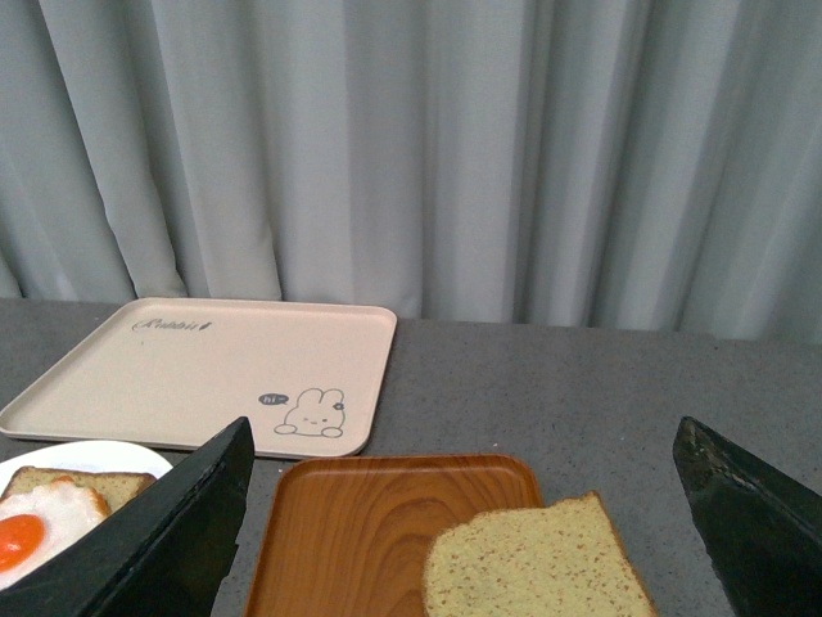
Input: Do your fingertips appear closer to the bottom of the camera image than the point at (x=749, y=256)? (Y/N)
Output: Y
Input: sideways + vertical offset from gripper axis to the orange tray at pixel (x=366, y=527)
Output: Left 4.5 centimetres, down 28.8 centimetres
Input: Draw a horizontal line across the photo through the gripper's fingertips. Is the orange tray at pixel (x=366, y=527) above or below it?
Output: Below
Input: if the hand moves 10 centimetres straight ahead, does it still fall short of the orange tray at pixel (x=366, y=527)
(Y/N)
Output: Y
